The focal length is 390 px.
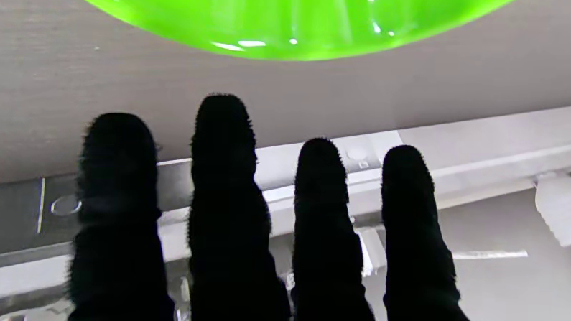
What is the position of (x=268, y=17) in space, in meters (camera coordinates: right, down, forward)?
(-0.006, -0.052, 0.138)

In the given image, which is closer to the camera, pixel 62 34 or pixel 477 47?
pixel 62 34

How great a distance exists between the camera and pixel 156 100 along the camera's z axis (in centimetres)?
27.8

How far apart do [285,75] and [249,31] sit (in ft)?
0.47

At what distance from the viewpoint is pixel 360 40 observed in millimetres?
144

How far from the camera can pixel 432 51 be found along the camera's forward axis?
11.20 inches

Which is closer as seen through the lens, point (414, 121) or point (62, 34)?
point (62, 34)

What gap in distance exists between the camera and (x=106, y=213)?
10.3 cm

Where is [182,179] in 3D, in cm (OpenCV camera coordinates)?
(-9.9, 1.8, 39.1)

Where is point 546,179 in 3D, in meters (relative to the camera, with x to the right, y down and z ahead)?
(0.323, 0.024, 0.472)

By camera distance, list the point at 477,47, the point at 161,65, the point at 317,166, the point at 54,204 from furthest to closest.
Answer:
1. the point at 54,204
2. the point at 477,47
3. the point at 161,65
4. the point at 317,166

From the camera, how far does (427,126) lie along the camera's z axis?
1.551 ft

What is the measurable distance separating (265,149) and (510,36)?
0.25 m

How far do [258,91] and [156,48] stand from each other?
0.09 m

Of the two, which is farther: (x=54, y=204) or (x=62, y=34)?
(x=54, y=204)

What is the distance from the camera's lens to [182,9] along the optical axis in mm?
120

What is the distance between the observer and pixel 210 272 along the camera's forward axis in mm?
93

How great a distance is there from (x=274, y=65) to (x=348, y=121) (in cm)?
15.3

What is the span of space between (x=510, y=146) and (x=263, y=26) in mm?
452

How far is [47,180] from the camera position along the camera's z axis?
37.4 cm

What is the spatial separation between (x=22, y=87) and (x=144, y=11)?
0.542 ft

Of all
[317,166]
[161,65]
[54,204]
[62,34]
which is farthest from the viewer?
[54,204]

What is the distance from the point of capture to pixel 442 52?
290 mm
